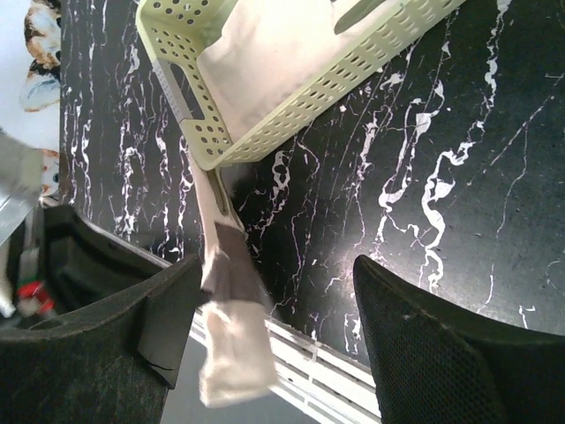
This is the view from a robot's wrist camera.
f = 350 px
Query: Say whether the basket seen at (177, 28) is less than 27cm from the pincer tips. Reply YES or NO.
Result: NO
